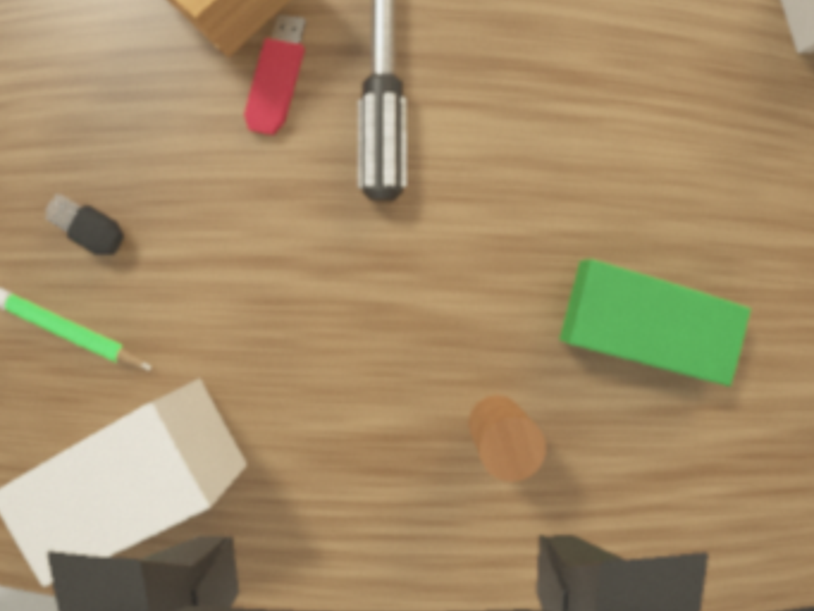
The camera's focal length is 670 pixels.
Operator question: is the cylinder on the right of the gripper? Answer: Yep.
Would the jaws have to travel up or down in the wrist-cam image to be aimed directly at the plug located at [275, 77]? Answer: up
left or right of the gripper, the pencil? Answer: left
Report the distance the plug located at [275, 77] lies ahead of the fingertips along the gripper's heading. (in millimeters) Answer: 124
